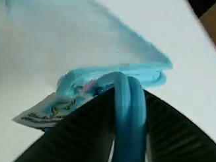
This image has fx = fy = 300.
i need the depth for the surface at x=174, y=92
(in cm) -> That's 43.2 centimetres.
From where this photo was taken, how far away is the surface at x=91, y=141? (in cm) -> It's 10.2 centimetres away.
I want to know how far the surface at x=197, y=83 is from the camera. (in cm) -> I'd estimate 45.5 centimetres.
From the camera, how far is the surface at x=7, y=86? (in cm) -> Roughly 35.1 centimetres.
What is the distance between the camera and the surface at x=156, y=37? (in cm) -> Approximately 45.8 centimetres.
